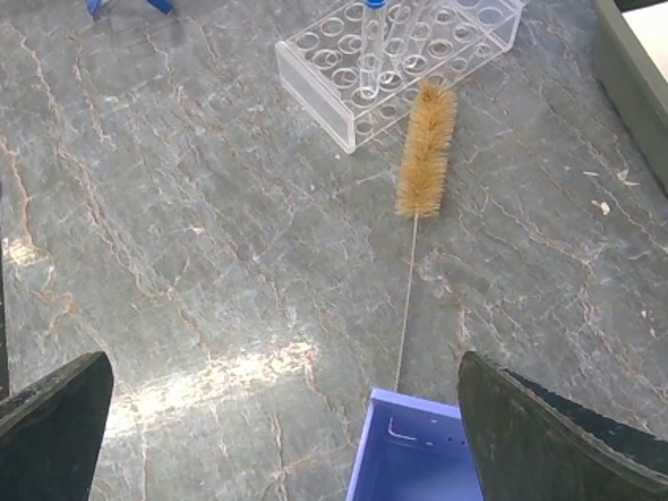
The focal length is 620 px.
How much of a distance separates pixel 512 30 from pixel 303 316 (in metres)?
0.225

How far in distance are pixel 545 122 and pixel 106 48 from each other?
0.999 feet

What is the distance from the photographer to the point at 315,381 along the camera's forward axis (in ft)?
1.056

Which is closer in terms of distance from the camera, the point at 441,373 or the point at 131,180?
the point at 441,373

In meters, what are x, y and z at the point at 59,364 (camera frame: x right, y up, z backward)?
(-0.155, -0.064, -0.334)

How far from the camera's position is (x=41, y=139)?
1.341 feet

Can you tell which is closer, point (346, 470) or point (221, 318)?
point (346, 470)

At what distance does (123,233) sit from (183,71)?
0.419 feet

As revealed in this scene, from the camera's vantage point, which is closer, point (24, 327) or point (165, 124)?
point (24, 327)

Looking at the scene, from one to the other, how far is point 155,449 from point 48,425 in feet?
0.717

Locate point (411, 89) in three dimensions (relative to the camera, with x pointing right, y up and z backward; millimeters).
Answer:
(46, 97, -384)

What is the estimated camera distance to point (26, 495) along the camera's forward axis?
0.097m

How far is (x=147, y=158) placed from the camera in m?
0.395

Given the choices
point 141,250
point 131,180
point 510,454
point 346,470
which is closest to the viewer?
point 510,454

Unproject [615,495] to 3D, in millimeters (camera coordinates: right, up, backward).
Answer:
(37, -32, -81)

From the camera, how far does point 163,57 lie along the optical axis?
0.434m

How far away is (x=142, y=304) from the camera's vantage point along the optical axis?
1.143ft

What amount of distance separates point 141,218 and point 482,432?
290mm

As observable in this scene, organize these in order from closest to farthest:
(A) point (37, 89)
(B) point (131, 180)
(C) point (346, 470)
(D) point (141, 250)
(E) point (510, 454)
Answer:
(E) point (510, 454)
(C) point (346, 470)
(D) point (141, 250)
(B) point (131, 180)
(A) point (37, 89)

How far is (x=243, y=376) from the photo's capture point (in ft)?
1.068

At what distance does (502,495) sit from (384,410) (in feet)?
0.435

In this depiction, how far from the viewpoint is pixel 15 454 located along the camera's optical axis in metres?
0.094

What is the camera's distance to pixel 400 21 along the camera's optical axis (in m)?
0.390
